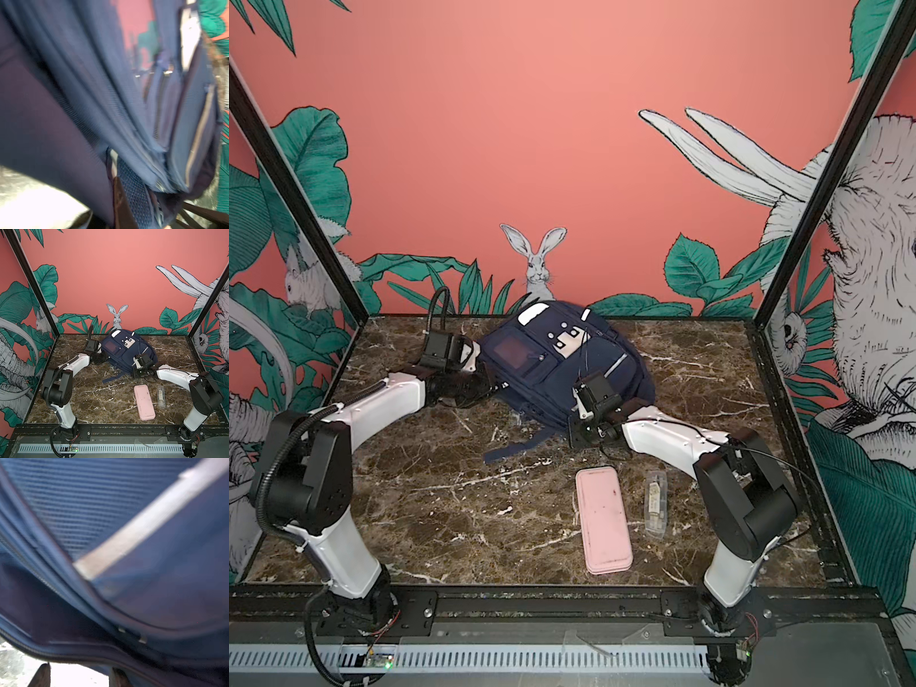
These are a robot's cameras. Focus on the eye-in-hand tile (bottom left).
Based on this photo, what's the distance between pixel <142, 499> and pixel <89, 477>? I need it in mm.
The distance of pixel <142, 499> from pixel <89, 477> is about 23 millimetres.

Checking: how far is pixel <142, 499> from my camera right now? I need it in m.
The estimated depth of pixel <142, 499> from the camera is 0.070 metres.

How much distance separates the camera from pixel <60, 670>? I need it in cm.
Pixel <60, 670> is at a depth of 14.9 centimetres.

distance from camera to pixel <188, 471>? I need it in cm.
Pixel <188, 471> appears at a camera distance of 7.0 centimetres.

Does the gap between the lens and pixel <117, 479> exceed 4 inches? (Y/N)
N

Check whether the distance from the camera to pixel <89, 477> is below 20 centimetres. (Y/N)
Y

